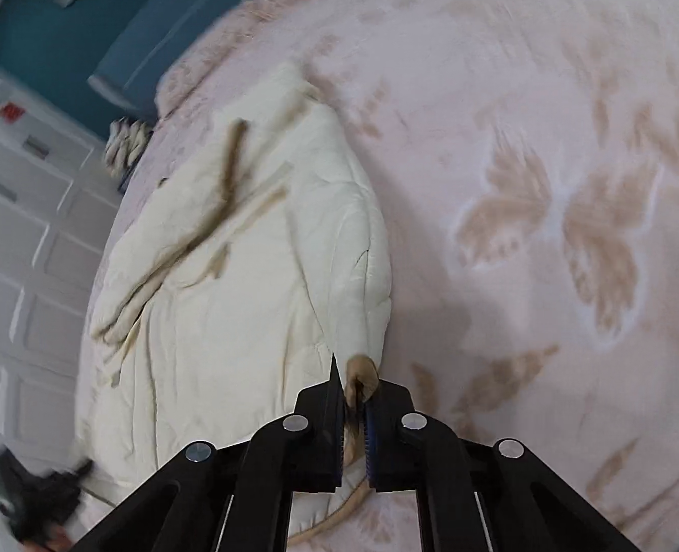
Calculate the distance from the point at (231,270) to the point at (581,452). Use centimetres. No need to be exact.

Around 27 cm.

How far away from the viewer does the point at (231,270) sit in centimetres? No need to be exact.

Around 26 cm.

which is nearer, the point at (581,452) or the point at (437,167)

The point at (581,452).

